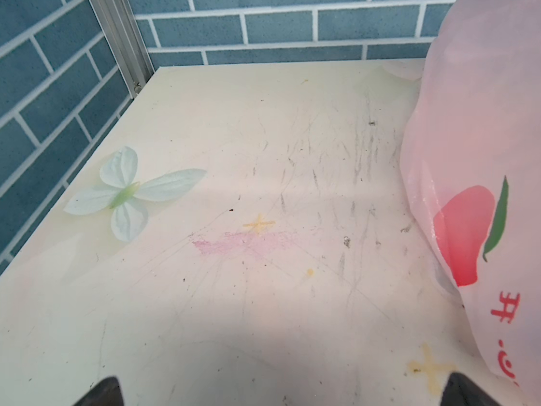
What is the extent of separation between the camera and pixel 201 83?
0.407 meters

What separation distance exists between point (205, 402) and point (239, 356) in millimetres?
27

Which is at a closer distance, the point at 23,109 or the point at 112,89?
the point at 23,109

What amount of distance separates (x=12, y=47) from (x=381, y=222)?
364 mm

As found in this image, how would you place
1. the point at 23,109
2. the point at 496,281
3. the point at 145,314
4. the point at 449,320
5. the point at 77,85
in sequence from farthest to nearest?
the point at 77,85 > the point at 23,109 > the point at 145,314 > the point at 449,320 > the point at 496,281

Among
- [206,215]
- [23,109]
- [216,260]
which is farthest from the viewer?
[23,109]

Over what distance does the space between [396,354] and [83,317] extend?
0.197m

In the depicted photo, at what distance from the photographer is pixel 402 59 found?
38.2cm

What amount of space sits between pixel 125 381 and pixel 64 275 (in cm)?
9.9

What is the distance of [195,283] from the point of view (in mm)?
224

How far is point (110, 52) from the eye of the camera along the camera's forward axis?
1.431 feet

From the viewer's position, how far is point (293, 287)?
21.3 centimetres

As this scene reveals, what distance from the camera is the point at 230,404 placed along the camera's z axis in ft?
0.567

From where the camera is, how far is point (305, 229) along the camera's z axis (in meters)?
0.242

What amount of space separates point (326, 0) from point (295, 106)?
0.452 ft

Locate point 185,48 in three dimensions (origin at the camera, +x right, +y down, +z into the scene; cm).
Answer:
(-11.9, -20.1, 45.8)

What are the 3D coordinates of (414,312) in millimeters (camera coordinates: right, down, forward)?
(86, 61, 191)

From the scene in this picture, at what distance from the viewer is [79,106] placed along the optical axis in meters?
0.392

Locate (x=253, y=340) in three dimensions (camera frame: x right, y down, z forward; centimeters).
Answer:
(-1.0, 7.6, 19.4)

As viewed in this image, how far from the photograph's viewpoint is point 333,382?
6.82 inches

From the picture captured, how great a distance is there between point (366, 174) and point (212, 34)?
0.979 feet

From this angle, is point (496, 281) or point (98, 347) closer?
point (496, 281)
